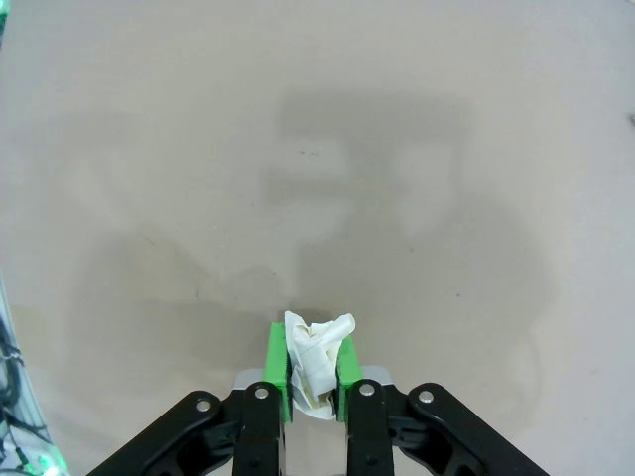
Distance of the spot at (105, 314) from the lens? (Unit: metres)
Somewhere near 0.170 metres.
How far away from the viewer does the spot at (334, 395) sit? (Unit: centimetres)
12.9 centimetres or so.
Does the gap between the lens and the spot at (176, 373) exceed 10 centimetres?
Yes
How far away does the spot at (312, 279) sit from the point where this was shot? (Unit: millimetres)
The camera is 156 millimetres from the spot at (312, 279).
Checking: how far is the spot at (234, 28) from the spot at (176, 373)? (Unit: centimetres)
About 17.1 centimetres.
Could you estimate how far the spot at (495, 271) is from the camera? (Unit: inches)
5.9 inches, roughly.
